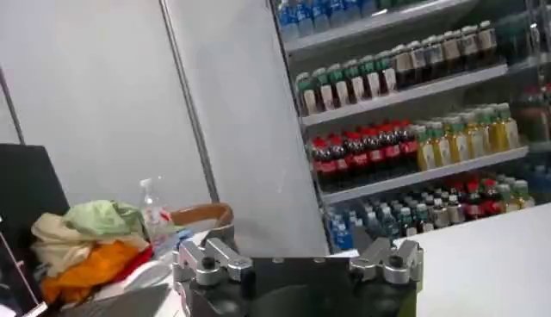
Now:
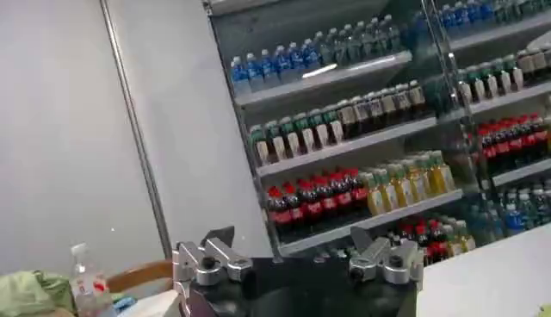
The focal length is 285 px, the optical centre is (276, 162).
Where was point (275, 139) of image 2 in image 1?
[322, 88]
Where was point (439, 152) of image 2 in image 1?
[506, 105]
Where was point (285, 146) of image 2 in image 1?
[333, 95]
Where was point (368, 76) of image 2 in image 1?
[430, 17]
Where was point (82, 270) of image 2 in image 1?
[150, 201]
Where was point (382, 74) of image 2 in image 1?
[445, 15]
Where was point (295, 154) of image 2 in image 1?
[343, 104]
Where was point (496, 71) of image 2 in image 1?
out of view
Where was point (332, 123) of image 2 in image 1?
[385, 71]
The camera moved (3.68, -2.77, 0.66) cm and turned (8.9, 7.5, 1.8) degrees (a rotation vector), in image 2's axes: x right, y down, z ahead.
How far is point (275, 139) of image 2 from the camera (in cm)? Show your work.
In image 1: (322, 88)
Lens distortion: small
Corrected for the turn = (322, 88) rotated by (-8.9, -7.5, -1.8) degrees = (282, 134)
Disparity in x = 282 − 275 = 7 px, too small to triangulate
Estimated depth ≈ 129.2 cm
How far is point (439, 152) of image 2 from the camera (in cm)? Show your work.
In image 1: (506, 105)
Lens distortion: small
Corrected for the turn = (506, 105) rotated by (-8.9, -7.5, -1.8) degrees = (445, 147)
Disparity in x = 445 − 439 = 6 px, too small to triangulate
Estimated depth ≈ 134.2 cm
